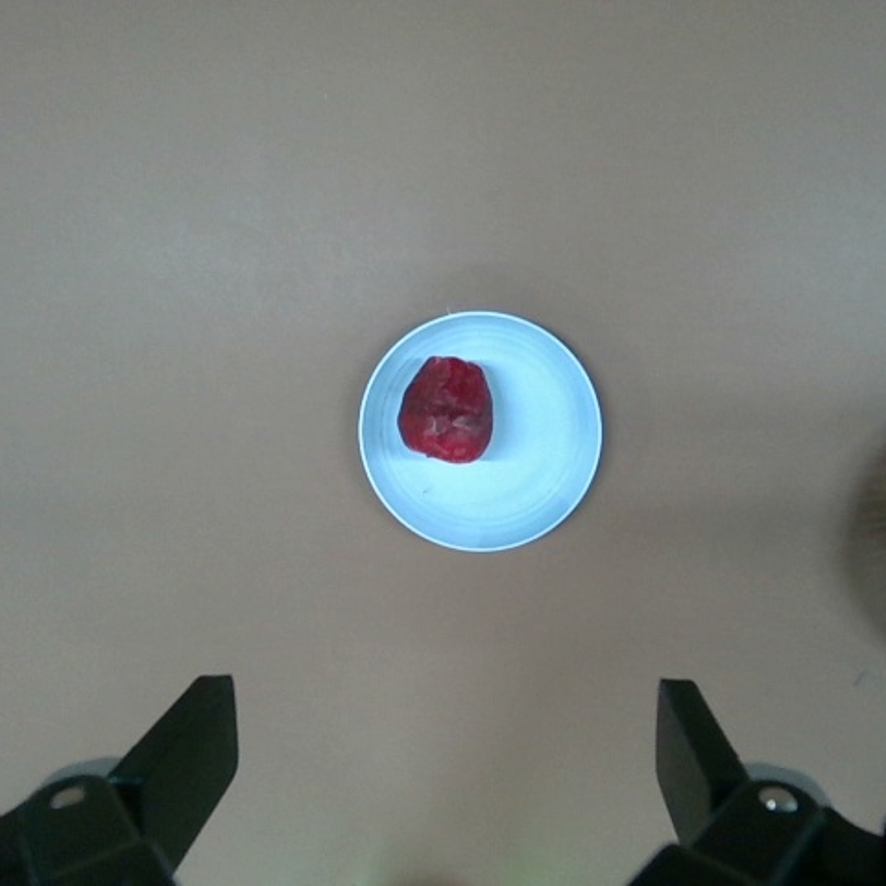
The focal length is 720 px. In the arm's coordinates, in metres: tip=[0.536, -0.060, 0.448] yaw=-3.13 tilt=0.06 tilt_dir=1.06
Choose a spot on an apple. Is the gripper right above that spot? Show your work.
Apple: at (449, 408)
Spot straight below the gripper: (495, 450)
Offset right in the picture ≈ -0.031 m
Offset up in the picture ≈ 0.041 m
Picture right, in the arm's axes = (cos(yaw), sin(yaw)) = (cos(-3.13), sin(-3.13)) = (-1.000, -0.012)
Picture up, in the arm's axes = (-sin(yaw), cos(yaw)) = (0.012, -1.000)
Move = offset right × picture right + offset up × picture up = -0.031 × (-1.000, -0.012) + 0.041 × (0.012, -1.000) = (0.031, -0.041) m
New position = tip + move = (0.536, -0.060) + (0.031, -0.041) = (0.567, -0.101) m
Length of the move = √(0.031² + (-0.041)²) = 0.051 m
Lined up (within 0.02 m)? 0.051 ≥ 0.02, so no
